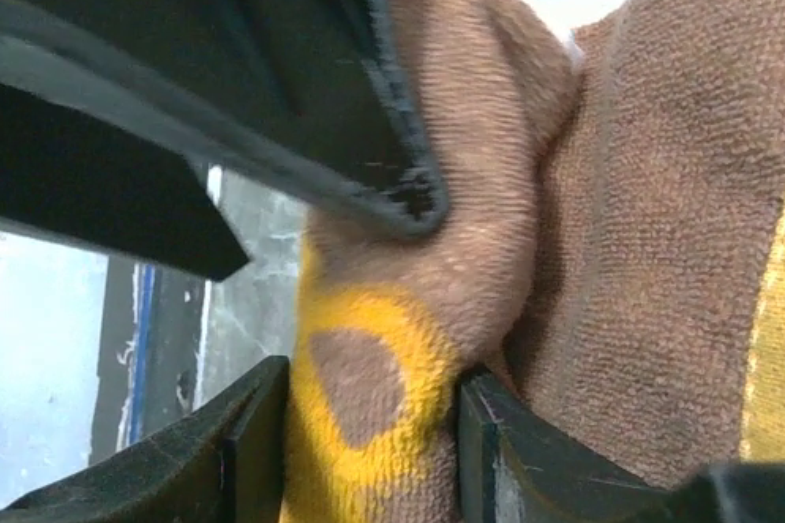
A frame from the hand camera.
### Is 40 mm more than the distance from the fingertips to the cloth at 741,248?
No

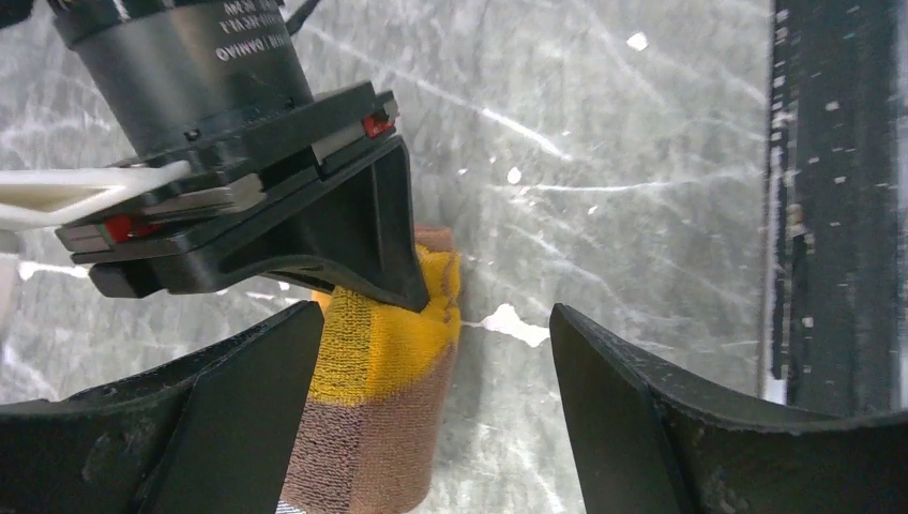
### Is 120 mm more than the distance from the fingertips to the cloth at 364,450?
Yes

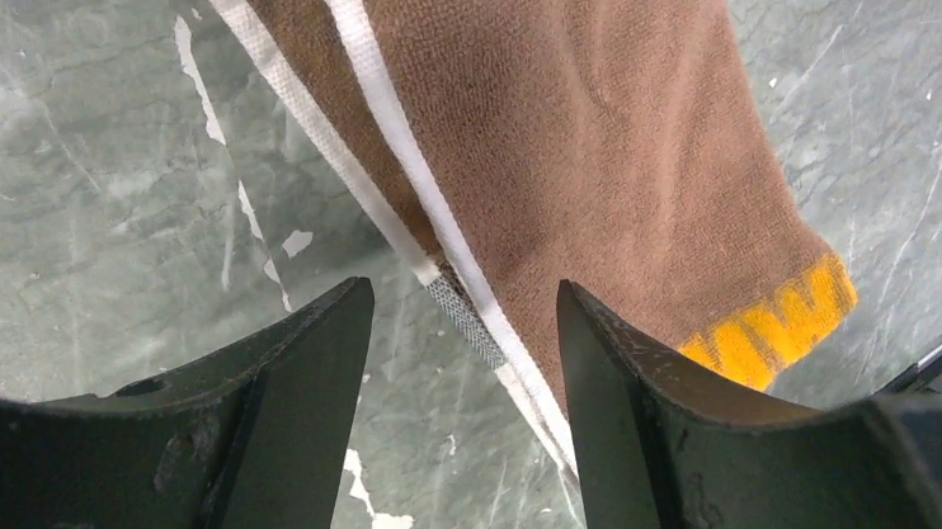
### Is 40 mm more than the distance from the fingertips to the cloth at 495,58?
No

